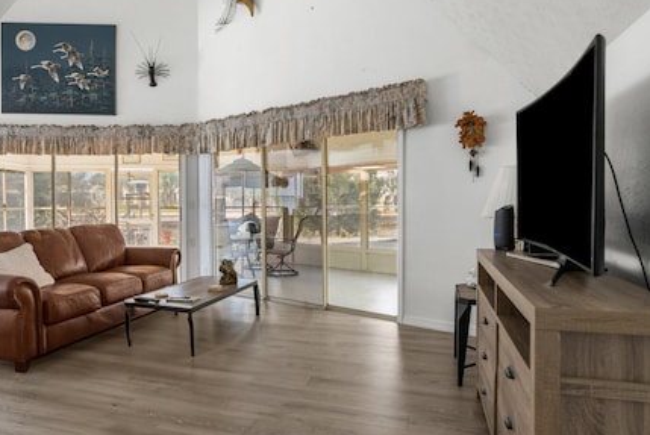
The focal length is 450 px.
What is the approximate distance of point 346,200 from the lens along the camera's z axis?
5348 millimetres

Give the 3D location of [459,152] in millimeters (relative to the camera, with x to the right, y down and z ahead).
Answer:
(1213, -601, 4295)

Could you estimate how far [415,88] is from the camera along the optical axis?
4.33 meters

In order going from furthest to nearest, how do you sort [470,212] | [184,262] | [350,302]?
[184,262] > [350,302] > [470,212]

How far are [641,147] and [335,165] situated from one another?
11.2ft

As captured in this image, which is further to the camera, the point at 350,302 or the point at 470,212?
the point at 350,302

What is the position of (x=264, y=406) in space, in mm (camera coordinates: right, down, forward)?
(-365, 1109, 2676)

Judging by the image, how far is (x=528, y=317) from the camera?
1.47 meters

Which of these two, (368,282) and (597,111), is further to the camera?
(368,282)

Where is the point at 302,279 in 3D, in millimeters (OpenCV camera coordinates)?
(-293, 743, 5492)

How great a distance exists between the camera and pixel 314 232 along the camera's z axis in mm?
5383

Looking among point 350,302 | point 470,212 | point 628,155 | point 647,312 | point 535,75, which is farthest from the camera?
point 350,302

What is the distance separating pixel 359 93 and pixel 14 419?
3914 mm

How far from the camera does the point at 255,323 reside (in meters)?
4.52

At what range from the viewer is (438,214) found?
4415 millimetres

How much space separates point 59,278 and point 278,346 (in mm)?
2273

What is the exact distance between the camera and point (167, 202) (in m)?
6.60

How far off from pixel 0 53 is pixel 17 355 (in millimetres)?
4908

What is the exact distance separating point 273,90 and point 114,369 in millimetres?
3544

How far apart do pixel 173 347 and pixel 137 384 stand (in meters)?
0.74

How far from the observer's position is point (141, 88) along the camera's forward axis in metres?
6.13

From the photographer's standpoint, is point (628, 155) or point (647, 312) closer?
point (647, 312)

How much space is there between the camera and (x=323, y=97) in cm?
497
